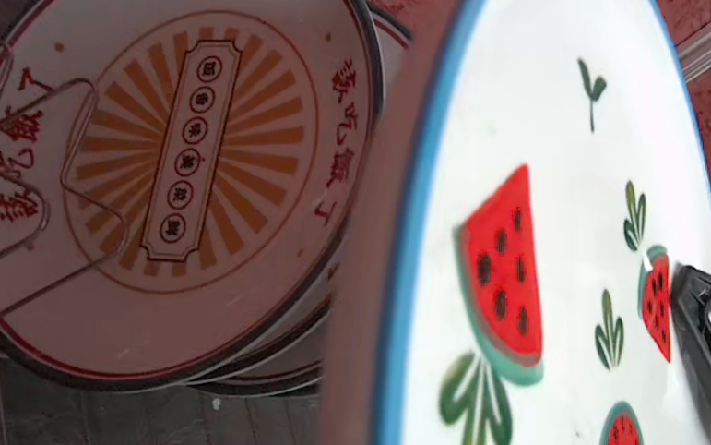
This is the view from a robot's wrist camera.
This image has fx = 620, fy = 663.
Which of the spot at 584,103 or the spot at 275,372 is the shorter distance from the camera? spot at 584,103
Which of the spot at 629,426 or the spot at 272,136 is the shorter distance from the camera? spot at 629,426
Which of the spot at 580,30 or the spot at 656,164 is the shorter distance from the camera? spot at 580,30
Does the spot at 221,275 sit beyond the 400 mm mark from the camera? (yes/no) no
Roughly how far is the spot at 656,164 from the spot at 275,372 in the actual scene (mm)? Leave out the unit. 188
